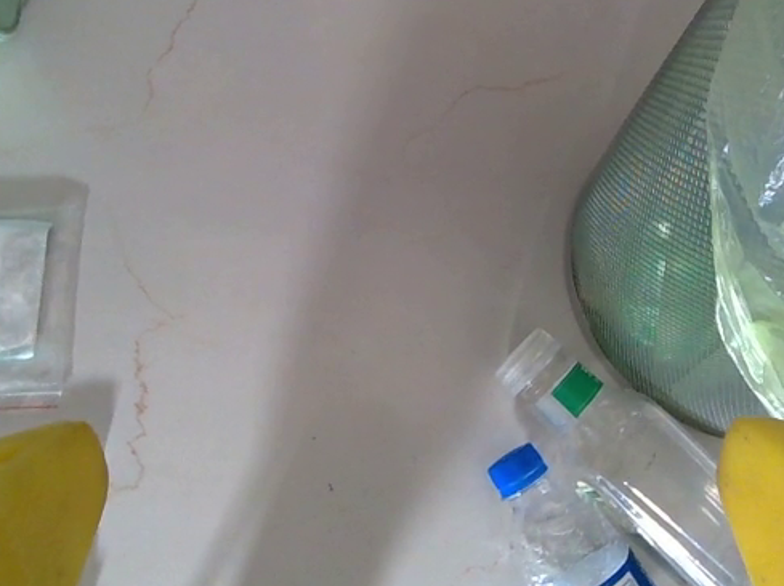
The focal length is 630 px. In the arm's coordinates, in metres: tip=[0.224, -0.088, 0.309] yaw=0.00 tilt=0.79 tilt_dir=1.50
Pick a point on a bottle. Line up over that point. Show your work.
Bottle: at (608, 436)
Going straight down, the gripper lands at: (375, 445)
Error right in the picture ≈ 0.125 m
Error up in the picture ≈ 0.003 m
Picture right, in the arm's axes = (cos(yaw), sin(yaw)) = (cos(0.00), sin(0.00)) = (1.000, 0.000)
Picture up, in the arm's axes = (-sin(yaw), cos(yaw)) = (0.000, 1.000)
Move = error right × picture right + error up × picture up = 0.125 × (1.000, 0.000) + 0.003 × (0.000, 1.000) = (0.125, 0.003) m
Goal = tip + move = (0.224, -0.088) + (0.125, 0.003) = (0.349, -0.085) m
Distance to move = √(0.125² + 0.003²) = 0.125 m
Lined up before moving (within 0.02 m)? 0.125 ≥ 0.02, so no
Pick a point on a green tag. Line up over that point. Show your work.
Green tag: at (576, 391)
Going straight down, the gripper lands at: (375, 445)
Error right in the picture ≈ 0.110 m
Error up in the picture ≈ 0.027 m
Picture right, in the arm's axes = (cos(yaw), sin(yaw)) = (cos(0.00), sin(0.00)) = (1.000, 0.000)
Picture up, in the arm's axes = (-sin(yaw), cos(yaw)) = (0.000, 1.000)
Move = error right × picture right + error up × picture up = 0.110 × (1.000, 0.000) + 0.027 × (0.000, 1.000) = (0.110, 0.027) m
Goal = tip + move = (0.224, -0.088) + (0.110, 0.027) = (0.334, -0.061) m
Distance to move = √(0.110² + 0.027²) = 0.113 m
Lined up before moving (within 0.02 m)? 0.113 ≥ 0.02, so no
